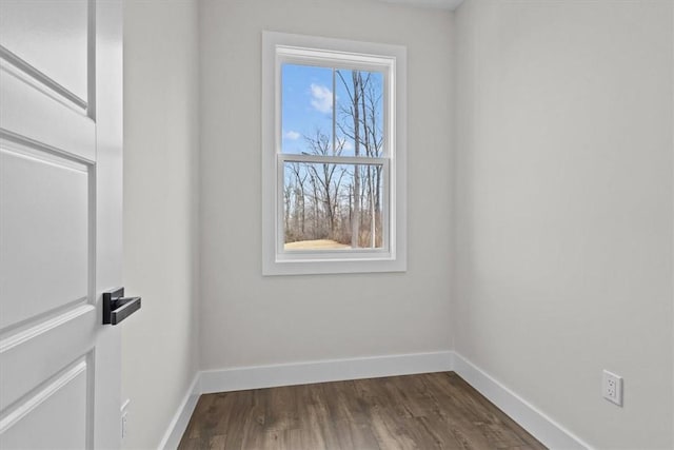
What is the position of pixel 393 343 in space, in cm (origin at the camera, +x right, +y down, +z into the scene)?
(39, 83, 270)

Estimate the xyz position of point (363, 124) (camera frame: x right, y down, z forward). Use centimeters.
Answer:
(19, -72, 277)

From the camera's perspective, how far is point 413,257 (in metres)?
2.74

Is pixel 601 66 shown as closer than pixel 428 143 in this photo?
Yes

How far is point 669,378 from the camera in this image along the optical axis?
135cm

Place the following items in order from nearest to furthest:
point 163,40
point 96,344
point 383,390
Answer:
point 96,344, point 163,40, point 383,390

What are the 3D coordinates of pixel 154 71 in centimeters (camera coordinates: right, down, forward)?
(-73, -61, 154)

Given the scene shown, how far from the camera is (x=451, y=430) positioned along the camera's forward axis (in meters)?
2.00

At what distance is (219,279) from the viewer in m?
2.46

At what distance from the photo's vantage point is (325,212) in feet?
8.91

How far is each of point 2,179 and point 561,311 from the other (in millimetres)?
2039

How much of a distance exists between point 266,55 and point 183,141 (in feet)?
2.91

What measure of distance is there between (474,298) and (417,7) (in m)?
2.05

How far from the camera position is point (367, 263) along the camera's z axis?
2.66 m

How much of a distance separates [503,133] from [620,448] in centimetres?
159

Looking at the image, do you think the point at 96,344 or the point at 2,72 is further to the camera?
the point at 96,344

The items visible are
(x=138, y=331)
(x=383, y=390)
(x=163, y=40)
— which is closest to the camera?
(x=138, y=331)

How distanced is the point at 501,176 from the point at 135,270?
196 centimetres

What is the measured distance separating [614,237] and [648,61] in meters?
0.67

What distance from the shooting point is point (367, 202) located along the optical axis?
2.78m

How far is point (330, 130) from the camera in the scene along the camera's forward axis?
2.72 metres

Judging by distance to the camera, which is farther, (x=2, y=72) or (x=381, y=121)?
(x=381, y=121)

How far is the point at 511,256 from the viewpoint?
2.18 m
